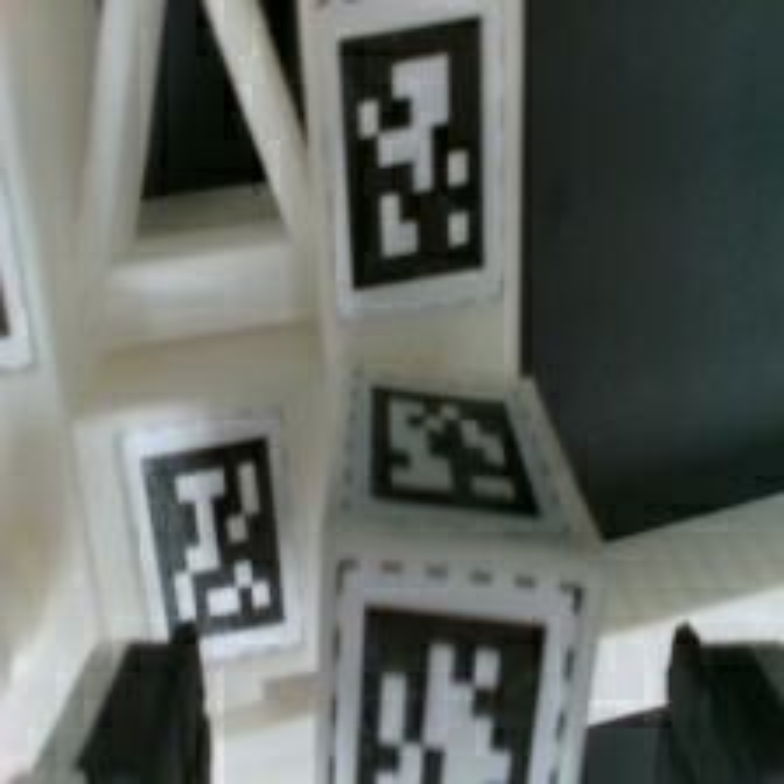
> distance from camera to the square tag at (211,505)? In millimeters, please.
93 mm
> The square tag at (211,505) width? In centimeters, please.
2.4 cm
